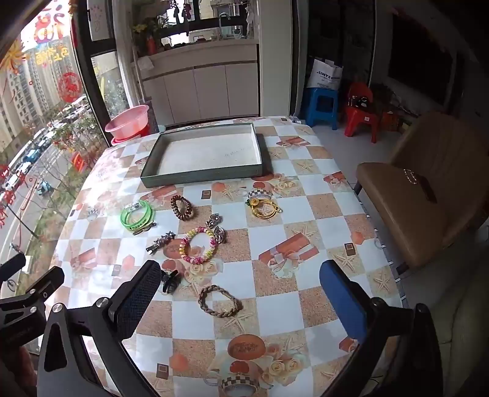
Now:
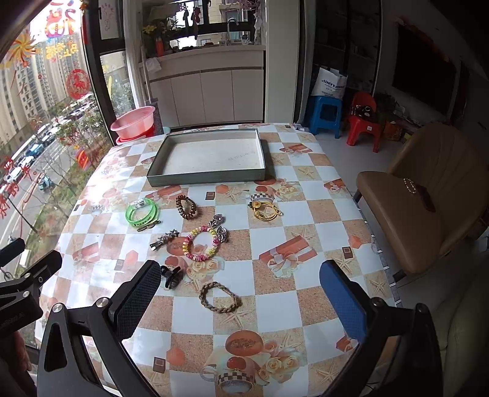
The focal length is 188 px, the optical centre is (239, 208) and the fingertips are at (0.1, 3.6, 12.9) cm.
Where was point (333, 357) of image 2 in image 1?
[337, 358]
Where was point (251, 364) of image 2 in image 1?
[254, 368]
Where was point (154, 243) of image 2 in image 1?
[150, 247]
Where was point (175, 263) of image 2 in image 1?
[172, 266]
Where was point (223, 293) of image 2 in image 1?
[223, 297]
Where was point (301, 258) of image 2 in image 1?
[302, 256]
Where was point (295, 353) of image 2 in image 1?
[298, 355]
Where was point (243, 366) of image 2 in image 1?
[246, 370]
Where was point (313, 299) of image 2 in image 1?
[315, 300]
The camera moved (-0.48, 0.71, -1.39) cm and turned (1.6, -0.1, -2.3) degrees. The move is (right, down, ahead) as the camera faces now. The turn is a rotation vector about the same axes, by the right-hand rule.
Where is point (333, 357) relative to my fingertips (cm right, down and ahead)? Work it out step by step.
Same point in image 1: (337, 358)
Lens distortion: too large to triangulate
Estimated depth ≈ 18.6 cm
Right of the camera ≈ 14.0 cm
Down from the camera ≈ 22.1 cm
From the fingertips = (right, down, depth) - fingertips = (14.0, 22.1, 18.6) - (0.1, 3.6, 12.9) = (13.9, 18.5, 5.7) cm
Would closing now pinch that exact spot? no
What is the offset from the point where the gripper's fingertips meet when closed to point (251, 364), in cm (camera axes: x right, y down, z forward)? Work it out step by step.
Same point in image 1: (254, 368)
Lens distortion: too large to triangulate
Estimated depth ≈ 19.5 cm
Right of the camera ≈ 1.7 cm
Down from the camera ≈ 21.7 cm
From the fingertips = (right, down, depth) - fingertips = (1.7, 21.7, 19.5) - (0.1, 3.6, 12.9) = (1.6, 18.1, 6.6) cm
Would closing now pinch that exact spot? no
